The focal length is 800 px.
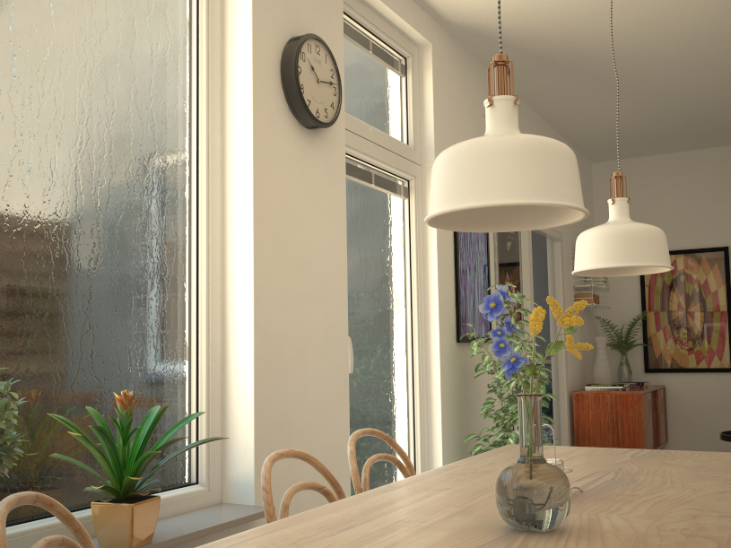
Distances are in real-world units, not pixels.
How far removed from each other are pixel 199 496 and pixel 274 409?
40 centimetres

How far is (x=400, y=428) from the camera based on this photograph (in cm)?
403

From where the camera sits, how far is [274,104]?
3.00 m

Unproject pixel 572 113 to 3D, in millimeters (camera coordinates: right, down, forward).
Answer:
(1617, -1252, 6232)

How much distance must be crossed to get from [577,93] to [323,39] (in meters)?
2.97

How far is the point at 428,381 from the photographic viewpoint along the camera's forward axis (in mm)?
4249

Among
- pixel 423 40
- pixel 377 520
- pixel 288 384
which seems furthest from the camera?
pixel 423 40

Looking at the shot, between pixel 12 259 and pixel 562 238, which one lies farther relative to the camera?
pixel 562 238

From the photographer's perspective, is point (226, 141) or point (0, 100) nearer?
point (0, 100)

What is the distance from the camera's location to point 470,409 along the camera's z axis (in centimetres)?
457

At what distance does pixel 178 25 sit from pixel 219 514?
5.52 ft

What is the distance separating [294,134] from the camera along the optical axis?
10.2 ft

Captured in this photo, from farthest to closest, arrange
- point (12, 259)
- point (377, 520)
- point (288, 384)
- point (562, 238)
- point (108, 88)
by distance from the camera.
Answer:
point (562, 238) > point (288, 384) > point (108, 88) > point (12, 259) > point (377, 520)

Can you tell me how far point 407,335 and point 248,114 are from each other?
1699 millimetres

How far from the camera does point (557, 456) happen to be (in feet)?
7.00

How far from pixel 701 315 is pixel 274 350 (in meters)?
5.53

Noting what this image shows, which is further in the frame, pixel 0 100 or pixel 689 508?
pixel 0 100

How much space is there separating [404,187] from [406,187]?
35 mm

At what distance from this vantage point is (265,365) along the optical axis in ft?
9.30

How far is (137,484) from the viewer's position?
89.4 inches

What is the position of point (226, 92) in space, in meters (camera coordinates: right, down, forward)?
(-0.51, -0.67, 2.94)

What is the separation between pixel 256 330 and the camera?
2.81 meters

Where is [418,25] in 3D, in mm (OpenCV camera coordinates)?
(282, -1323, 4259)
